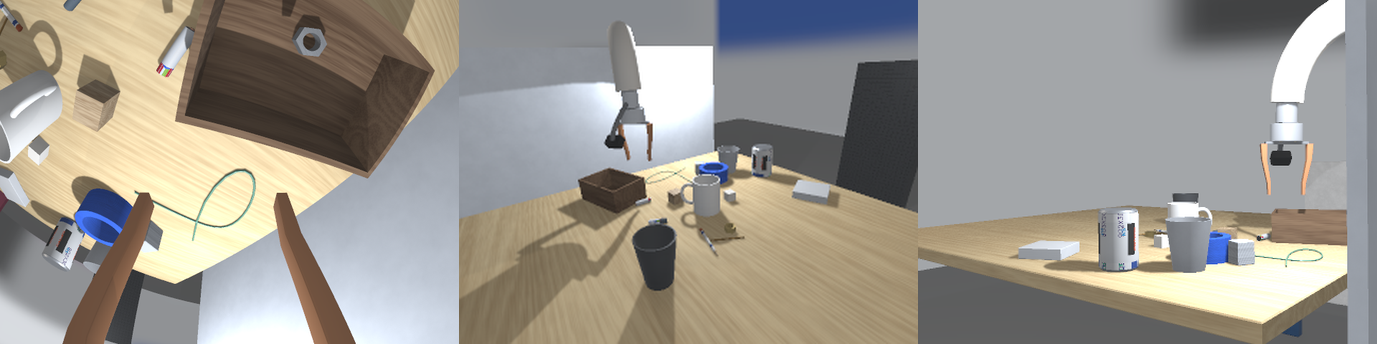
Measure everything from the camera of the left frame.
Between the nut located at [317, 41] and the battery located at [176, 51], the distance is 126 mm.
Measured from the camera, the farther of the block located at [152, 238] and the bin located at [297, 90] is the block.
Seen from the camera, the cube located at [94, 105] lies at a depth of 155 mm.
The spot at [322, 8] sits 114 mm from the camera.
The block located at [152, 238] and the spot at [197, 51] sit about 300 mm from each other.
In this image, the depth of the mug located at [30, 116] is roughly 132 mm.
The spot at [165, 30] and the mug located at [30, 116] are 169 mm apart.
